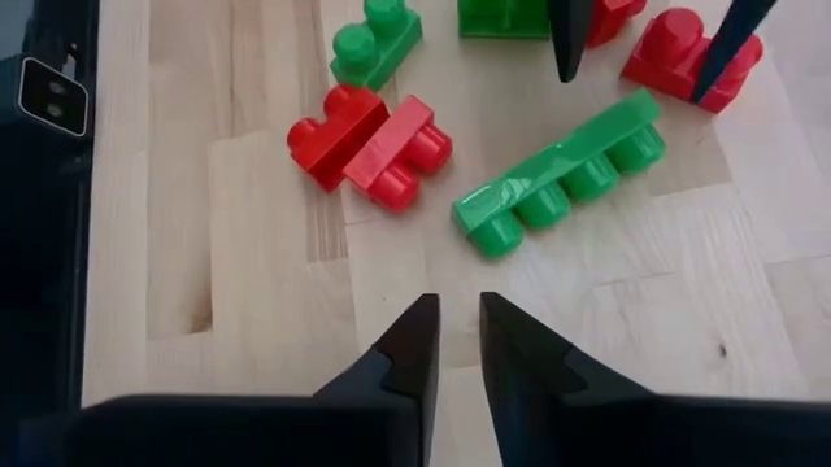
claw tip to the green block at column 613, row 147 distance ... 176 millimeters.
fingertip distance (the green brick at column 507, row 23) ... 235 millimeters.
